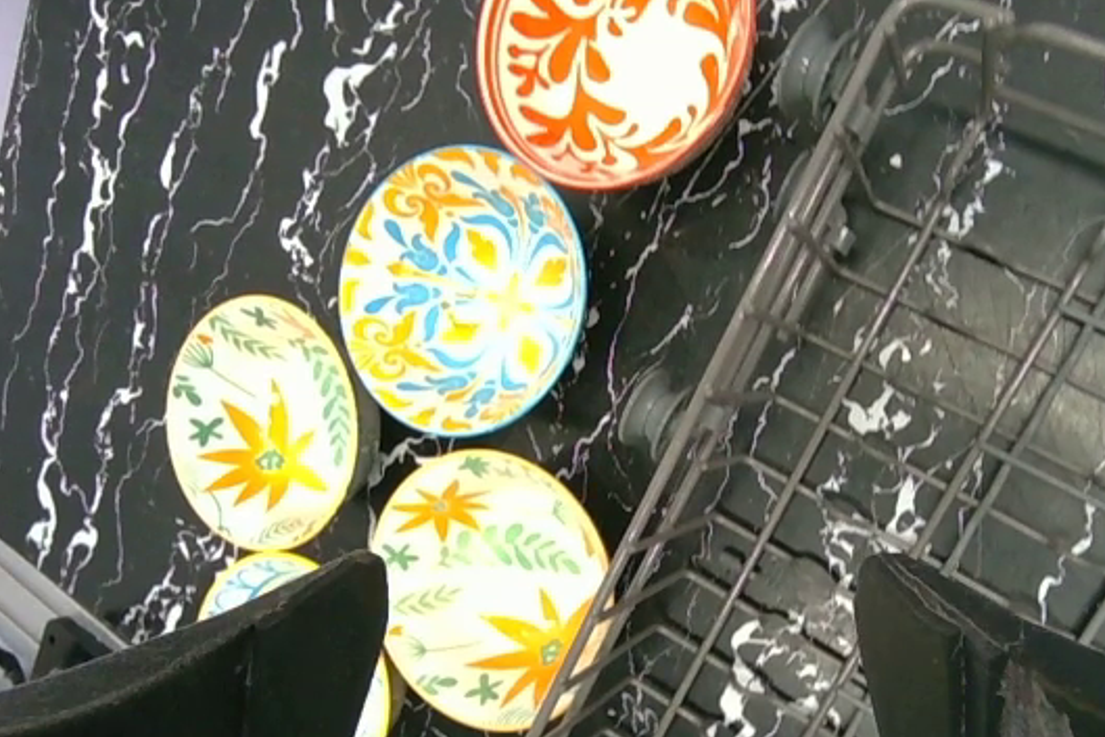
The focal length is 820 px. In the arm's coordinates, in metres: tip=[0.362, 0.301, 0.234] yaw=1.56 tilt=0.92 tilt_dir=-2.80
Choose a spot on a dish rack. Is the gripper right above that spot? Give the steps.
Dish rack: at (968, 376)
Where the gripper would land: (842, 497)
Gap right in the picture ~ 0.049 m
Gap up in the picture ~ 0.050 m
Picture right, in the arm's axes = (cos(yaw), sin(yaw)) = (cos(1.56), sin(1.56)) = (0.011, 1.000)
Picture up, in the arm's axes = (-sin(yaw), cos(yaw)) = (-1.000, 0.011)
Move = gap right * picture right + gap up * picture up = 0.049 * (0.011, 1.000) + 0.050 * (-1.000, 0.011) = (-0.049, 0.050) m
Target = tip + move = (0.362, 0.301) + (-0.049, 0.050) = (0.313, 0.351) m
Distance to move = sqrt((-0.049)**2 + 0.050**2) = 0.070 m
Lined up (within 0.02 m)? 0.070 >= 0.02, so no
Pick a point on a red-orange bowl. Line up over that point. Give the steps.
Red-orange bowl: at (610, 63)
Where the gripper would land: (842, 497)
Gap right in the picture ~ -0.096 m
Gap up in the picture ~ 0.186 m
Picture right, in the arm's axes = (cos(yaw), sin(yaw)) = (cos(1.56), sin(1.56)) = (0.011, 1.000)
Picture up, in the arm's axes = (-sin(yaw), cos(yaw)) = (-1.000, 0.011)
Move = gap right * picture right + gap up * picture up = -0.096 * (0.011, 1.000) + 0.186 * (-1.000, 0.011) = (-0.187, -0.094) m
Target = tip + move = (0.362, 0.301) + (-0.187, -0.094) = (0.175, 0.207) m
Distance to move = sqrt((-0.187)**2 + (-0.094)**2) = 0.209 m
Lined up already (within 0.02 m)? 0.209 >= 0.02, so no
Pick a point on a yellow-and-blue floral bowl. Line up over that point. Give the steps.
Yellow-and-blue floral bowl: at (462, 276)
Where the gripper would land: (842, 497)
Gap right in the picture ~ -0.177 m
Gap up in the picture ~ 0.102 m
Picture right, in the arm's axes = (cos(yaw), sin(yaw)) = (cos(1.56), sin(1.56)) = (0.011, 1.000)
Picture up, in the arm's axes = (-sin(yaw), cos(yaw)) = (-1.000, 0.011)
Move = gap right * picture right + gap up * picture up = -0.177 * (0.011, 1.000) + 0.102 * (-1.000, 0.011) = (-0.104, -0.176) m
Target = tip + move = (0.362, 0.301) + (-0.104, -0.176) = (0.258, 0.125) m
Distance to move = sqrt((-0.104)**2 + (-0.176)**2) = 0.204 m
Lined up already (within 0.02 m)? 0.204 >= 0.02, so no
